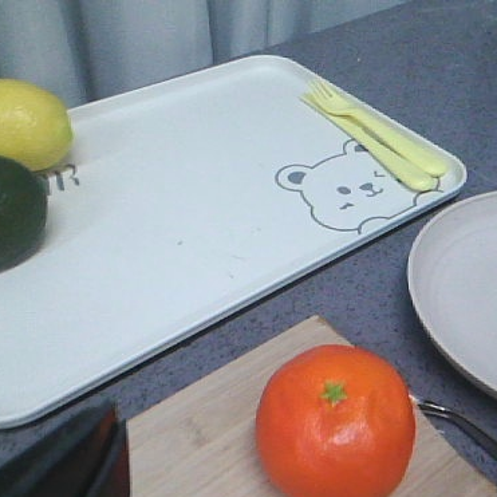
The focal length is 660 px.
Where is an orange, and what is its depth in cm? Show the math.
Pixel: (335, 426)
Edges: (256, 429), (415, 429)
Span in pixels = 415 - 256 = 159 px
Real span ≈ 6.8 cm
Distance from the camera = focal length · real span / span in pixels = 660 · 6.8 / 159 = 28.2 cm
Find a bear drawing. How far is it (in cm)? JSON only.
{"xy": [340, 192], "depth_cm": 48.9}
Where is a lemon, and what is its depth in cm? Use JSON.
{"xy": [11, 123], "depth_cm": 44.3}
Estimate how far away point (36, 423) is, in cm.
33.6
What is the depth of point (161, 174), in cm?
49.6
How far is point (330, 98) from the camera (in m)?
0.575
